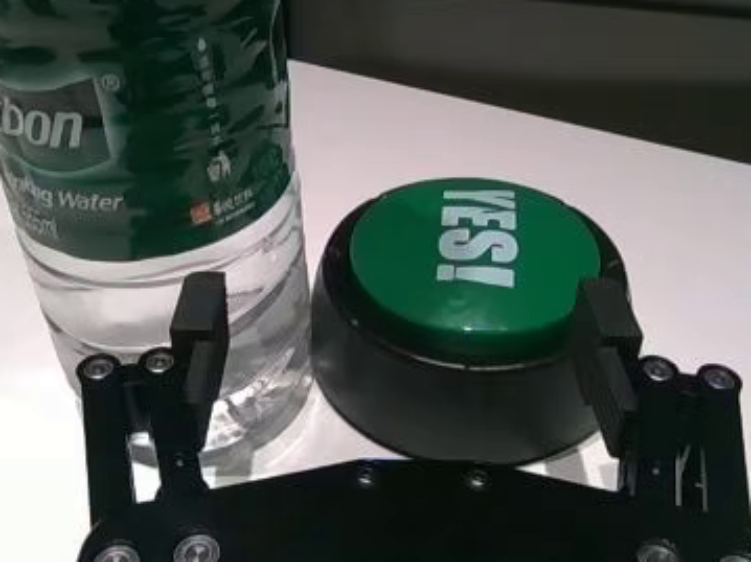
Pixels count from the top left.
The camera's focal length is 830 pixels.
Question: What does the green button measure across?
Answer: 6.2 cm

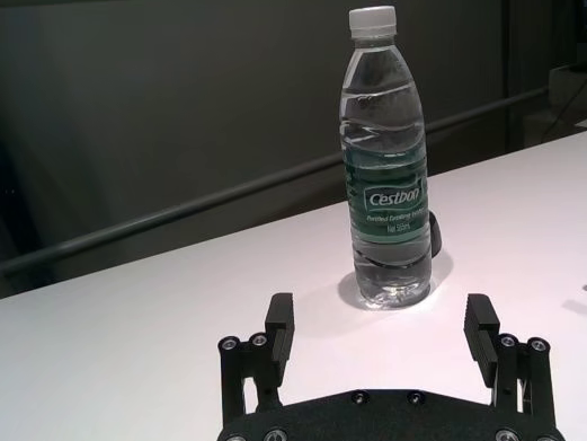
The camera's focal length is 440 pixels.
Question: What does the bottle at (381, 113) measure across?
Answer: 6.0 cm

